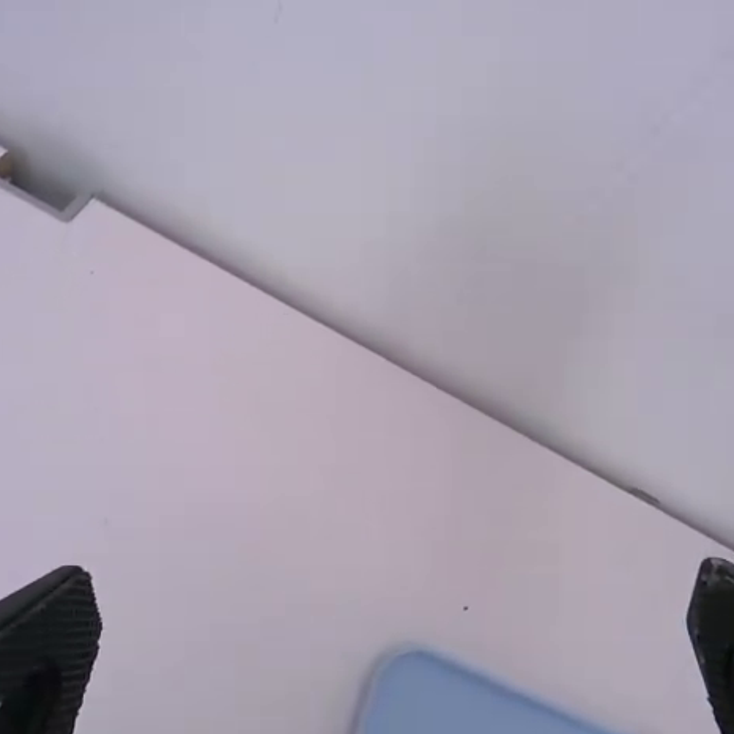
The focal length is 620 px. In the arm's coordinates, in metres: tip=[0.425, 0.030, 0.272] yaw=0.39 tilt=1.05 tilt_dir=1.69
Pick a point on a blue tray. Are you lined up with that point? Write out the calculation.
Blue tray: at (426, 698)
Spot straight below the gripper: (152, 698)
Error right in the picture ~ 0.168 m
Error up in the picture ~ 0.003 m
Picture right, in the arm's axes = (cos(yaw), sin(yaw)) = (cos(0.39), sin(0.39)) = (0.925, 0.380)
Picture up, in the arm's axes = (-sin(yaw), cos(yaw)) = (-0.380, 0.925)
Move = error right * picture right + error up * picture up = 0.168 * (0.925, 0.380) + 0.003 * (-0.380, 0.925) = (0.154, 0.067) m
Goal = tip + move = (0.425, 0.030) + (0.154, 0.067) = (0.579, 0.097) m
Distance to move = sqrt(0.154**2 + 0.067**2) = 0.168 m
Lined up (within 0.02 m)? 0.168 >= 0.02, so no
